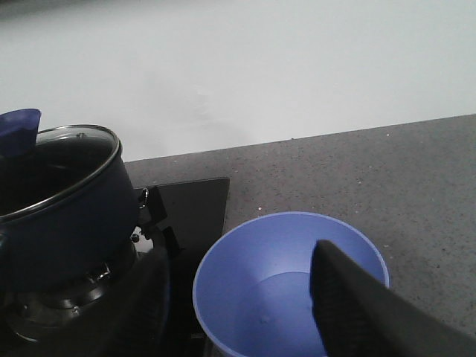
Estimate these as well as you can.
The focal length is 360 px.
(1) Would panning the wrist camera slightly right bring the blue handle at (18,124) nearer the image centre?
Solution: no
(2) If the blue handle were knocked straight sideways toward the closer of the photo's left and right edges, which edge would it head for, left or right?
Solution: left
